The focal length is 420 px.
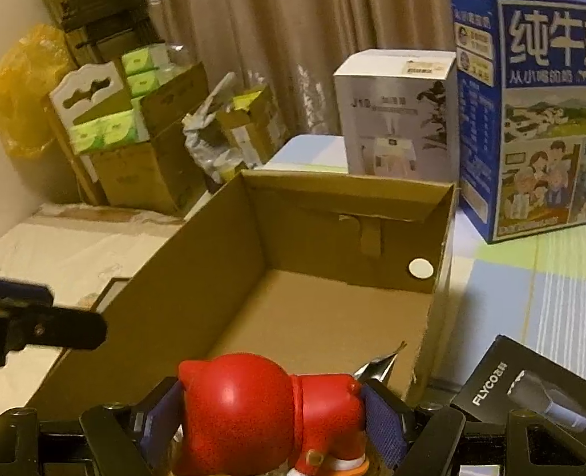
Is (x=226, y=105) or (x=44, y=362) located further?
(x=226, y=105)

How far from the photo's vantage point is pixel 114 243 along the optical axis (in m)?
1.160

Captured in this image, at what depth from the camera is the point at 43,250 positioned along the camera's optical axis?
123.3 centimetres

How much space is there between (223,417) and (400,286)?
1.114 ft

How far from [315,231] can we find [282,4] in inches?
53.15

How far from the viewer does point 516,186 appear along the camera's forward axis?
420mm

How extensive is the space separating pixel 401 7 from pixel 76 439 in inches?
61.20

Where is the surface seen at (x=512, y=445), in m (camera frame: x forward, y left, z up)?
(0.068, -0.043, -0.039)

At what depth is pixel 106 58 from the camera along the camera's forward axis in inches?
62.10

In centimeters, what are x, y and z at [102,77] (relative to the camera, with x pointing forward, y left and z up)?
(140.1, 69.3, 61.5)

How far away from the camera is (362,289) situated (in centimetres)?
44.0

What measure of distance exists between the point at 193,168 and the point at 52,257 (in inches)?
20.95

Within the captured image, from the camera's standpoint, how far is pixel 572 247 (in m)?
0.432

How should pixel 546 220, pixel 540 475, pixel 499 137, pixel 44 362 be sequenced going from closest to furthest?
pixel 540 475, pixel 499 137, pixel 546 220, pixel 44 362

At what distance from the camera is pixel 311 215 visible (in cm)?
41.8

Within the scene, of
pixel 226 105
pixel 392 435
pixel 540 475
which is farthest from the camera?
pixel 226 105

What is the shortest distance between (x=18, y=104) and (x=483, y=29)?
56.53 inches

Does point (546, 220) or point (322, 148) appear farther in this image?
point (322, 148)

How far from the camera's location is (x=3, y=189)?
1.373 metres

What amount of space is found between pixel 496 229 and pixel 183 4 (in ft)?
5.660

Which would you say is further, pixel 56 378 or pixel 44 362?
pixel 44 362

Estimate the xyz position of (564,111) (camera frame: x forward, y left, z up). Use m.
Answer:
(0.370, -0.284, 0.141)

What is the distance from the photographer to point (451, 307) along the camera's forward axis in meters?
0.401
